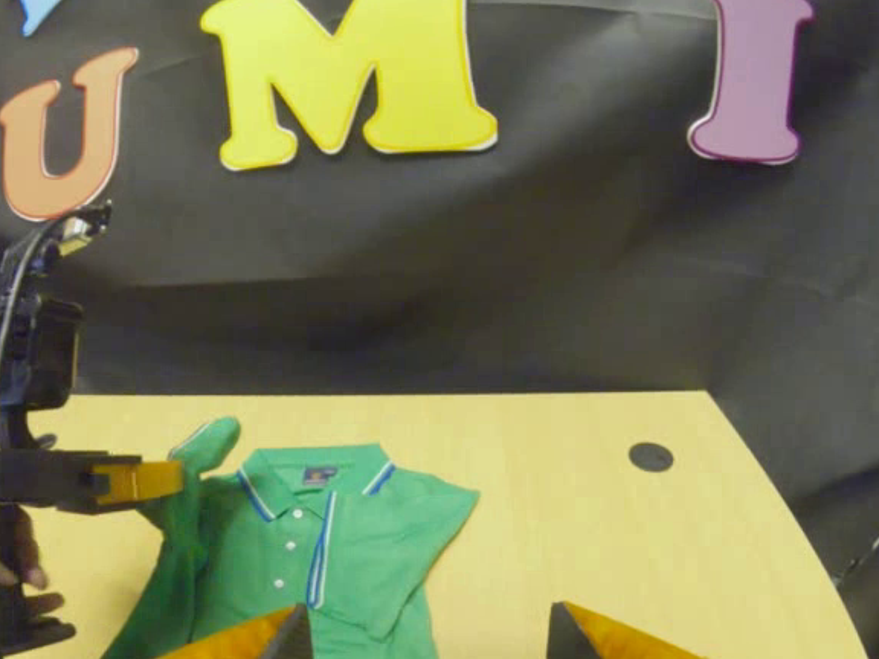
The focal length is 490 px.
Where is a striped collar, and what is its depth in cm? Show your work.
Pixel: (350, 469)
Edges: (244, 490), (387, 456)
Apparent size = √((387 - 244)² + (490 - 456)²) = 147 px
True size ≈ 16.0 cm
Distance from the camera = focal length · true size / apparent size = 490 · 16.0 / 147 = 53.3 cm
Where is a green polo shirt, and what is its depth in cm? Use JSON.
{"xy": [324, 530], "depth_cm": 43.8}
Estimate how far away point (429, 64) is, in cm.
40.8
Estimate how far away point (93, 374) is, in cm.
73.6
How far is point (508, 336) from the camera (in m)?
0.627
